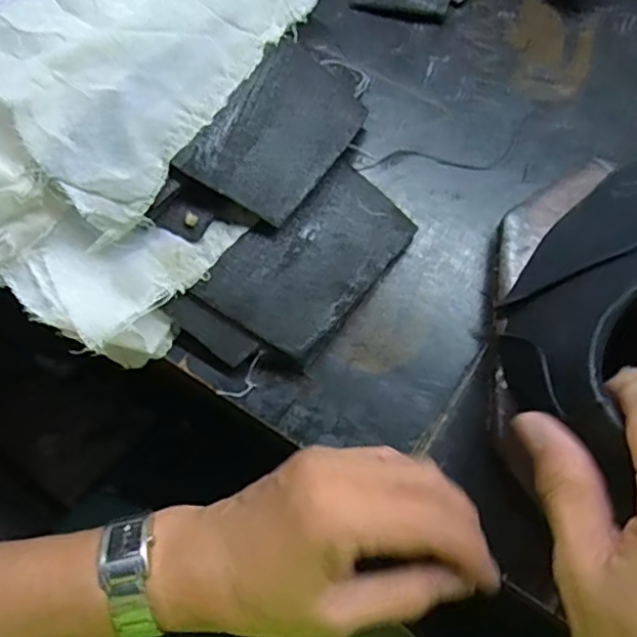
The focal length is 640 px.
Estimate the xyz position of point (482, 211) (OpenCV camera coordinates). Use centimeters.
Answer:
(9.3, -6.1, 36.4)

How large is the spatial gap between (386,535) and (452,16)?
0.311 meters

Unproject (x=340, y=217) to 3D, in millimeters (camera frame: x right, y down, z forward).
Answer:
(12, -53, 336)

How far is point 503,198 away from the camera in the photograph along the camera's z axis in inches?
14.40

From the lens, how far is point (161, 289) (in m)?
0.321

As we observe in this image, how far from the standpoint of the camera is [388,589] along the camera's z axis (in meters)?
0.262

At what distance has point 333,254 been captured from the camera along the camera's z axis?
0.331 metres

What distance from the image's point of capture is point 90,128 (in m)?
0.318

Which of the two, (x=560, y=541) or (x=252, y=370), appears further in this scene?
(x=252, y=370)

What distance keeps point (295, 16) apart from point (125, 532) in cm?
29.0

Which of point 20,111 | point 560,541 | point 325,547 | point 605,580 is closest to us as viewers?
point 605,580

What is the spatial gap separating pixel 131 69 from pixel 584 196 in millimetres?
244

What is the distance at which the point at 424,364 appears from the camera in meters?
0.338

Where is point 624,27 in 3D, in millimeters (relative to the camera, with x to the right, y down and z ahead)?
(189, -180, 397)

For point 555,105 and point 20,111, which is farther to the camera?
point 555,105

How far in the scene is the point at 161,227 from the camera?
32.6 centimetres

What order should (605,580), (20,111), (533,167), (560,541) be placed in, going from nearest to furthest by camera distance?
(605,580) < (560,541) < (20,111) < (533,167)

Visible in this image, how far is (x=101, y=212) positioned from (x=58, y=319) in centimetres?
5.6

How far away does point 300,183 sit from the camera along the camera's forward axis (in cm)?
32.5

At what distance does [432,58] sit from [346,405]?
0.711ft

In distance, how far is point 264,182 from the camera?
319 mm

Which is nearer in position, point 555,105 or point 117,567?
point 117,567

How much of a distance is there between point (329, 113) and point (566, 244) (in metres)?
0.141
